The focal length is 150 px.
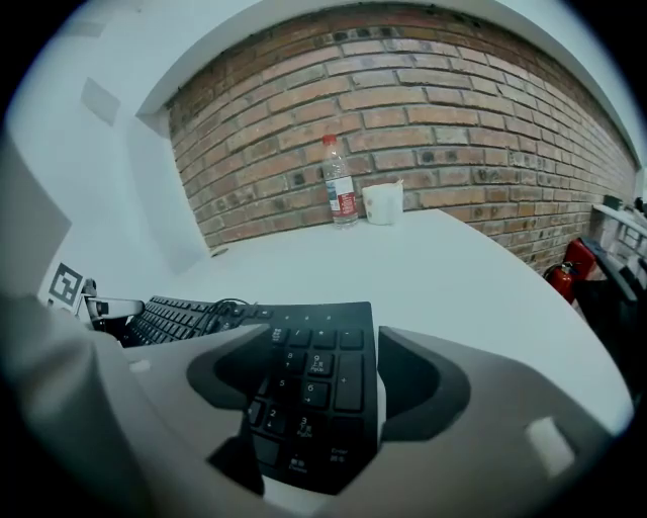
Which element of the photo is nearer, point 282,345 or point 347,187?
point 282,345

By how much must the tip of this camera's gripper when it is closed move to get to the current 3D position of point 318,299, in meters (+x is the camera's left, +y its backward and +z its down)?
(-0.001, -0.074, 0.002)

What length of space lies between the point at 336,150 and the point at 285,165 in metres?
0.17

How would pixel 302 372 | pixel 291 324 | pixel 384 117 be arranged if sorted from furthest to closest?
1. pixel 384 117
2. pixel 291 324
3. pixel 302 372

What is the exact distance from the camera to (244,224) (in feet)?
1.65

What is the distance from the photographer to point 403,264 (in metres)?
0.20

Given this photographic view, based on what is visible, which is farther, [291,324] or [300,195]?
[300,195]

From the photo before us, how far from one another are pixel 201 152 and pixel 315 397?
699 mm

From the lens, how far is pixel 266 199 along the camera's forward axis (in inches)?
17.70

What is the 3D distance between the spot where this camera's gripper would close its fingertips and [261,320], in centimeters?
4.3

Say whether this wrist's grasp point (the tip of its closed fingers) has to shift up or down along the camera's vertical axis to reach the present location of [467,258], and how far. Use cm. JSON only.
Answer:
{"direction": "up", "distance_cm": 4.8}

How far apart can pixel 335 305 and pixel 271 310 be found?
0.06 m

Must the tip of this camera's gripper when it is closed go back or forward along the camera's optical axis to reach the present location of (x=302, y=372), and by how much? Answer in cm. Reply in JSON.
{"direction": "back", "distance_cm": 3.0}

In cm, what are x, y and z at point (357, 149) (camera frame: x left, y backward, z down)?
(-8.5, -34.6, -27.1)

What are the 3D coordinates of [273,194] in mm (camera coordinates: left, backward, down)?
(154, -439, -182)

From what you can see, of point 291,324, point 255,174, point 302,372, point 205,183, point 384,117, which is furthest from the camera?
point 205,183

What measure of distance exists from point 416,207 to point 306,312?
422 millimetres

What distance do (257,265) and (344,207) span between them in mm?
229

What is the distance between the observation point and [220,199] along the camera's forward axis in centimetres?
47.3

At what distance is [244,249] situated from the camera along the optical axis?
43.3 centimetres

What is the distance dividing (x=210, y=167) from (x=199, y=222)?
0.24 m

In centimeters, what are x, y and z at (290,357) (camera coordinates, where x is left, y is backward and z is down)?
(2.1, -8.6, 6.6)

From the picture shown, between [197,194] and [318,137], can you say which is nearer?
[318,137]

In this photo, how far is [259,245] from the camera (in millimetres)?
427

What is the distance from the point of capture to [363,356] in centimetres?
8.6

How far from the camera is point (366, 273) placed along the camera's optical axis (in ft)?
0.67

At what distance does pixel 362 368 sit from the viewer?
81 millimetres
